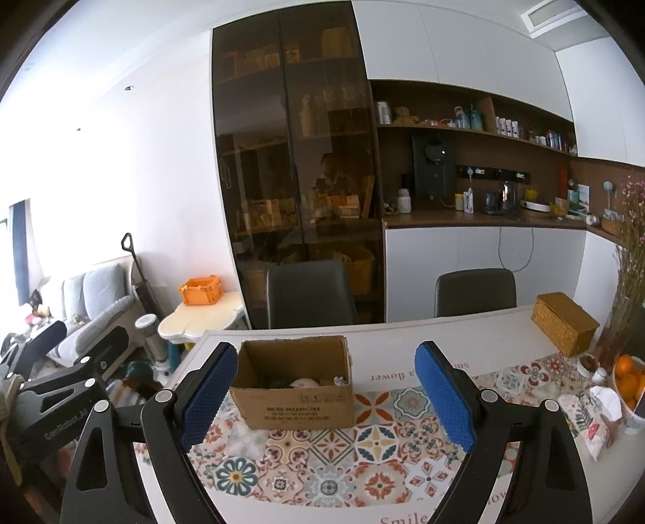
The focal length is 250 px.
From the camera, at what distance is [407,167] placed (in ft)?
4.52

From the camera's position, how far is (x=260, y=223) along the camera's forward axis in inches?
52.07

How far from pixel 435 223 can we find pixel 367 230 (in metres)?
0.38

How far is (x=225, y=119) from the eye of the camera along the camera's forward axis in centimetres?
105.1

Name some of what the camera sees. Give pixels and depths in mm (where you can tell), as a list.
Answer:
- woven wicker box (564, 321)
- patterned pouch (592, 419)
- small jar (588, 362)
- orange crate (202, 290): 1577 mm

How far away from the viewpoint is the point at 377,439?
417 millimetres

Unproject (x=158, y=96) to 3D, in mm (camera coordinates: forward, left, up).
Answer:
(1263, 1375, 1478)

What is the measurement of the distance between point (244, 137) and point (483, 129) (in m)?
1.40

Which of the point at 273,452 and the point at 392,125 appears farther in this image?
the point at 392,125

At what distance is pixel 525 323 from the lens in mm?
658

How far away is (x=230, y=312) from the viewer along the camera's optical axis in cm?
149.6

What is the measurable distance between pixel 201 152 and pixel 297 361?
1646mm

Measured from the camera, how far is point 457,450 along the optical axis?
349 mm

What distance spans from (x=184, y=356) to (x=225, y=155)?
132.3cm

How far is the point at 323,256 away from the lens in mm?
1395

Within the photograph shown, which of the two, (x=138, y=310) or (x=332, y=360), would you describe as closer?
(x=332, y=360)

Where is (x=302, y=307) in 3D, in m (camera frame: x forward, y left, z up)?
(1.120, 0.106, -0.134)

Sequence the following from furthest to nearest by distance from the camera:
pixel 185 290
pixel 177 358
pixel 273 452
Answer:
pixel 185 290 > pixel 177 358 > pixel 273 452
